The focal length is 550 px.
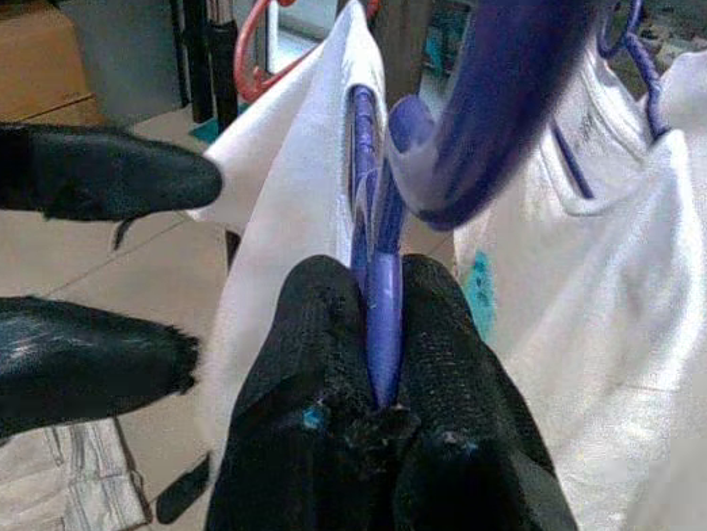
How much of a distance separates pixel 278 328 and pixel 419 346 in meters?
0.019

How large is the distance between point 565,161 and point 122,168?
11.19 inches

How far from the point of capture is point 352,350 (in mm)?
69

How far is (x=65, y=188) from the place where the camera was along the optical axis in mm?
159

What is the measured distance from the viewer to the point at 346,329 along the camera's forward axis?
0.234 ft

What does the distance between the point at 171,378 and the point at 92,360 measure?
0.016m

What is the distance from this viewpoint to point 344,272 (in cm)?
8.3

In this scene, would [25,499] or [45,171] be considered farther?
[25,499]

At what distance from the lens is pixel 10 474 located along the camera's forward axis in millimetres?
869

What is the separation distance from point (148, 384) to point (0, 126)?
0.096m

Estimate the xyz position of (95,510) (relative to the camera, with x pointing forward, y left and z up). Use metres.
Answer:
(0.849, 0.402, -0.380)

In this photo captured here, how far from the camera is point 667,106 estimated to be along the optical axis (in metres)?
0.336

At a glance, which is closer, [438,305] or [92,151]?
[438,305]

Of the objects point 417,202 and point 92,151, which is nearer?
point 417,202

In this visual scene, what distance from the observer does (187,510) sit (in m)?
0.888

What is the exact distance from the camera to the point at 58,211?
0.533 feet

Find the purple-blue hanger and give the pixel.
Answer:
(485,67)

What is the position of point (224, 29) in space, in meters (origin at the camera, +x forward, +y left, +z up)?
(0.517, 0.126, 0.230)
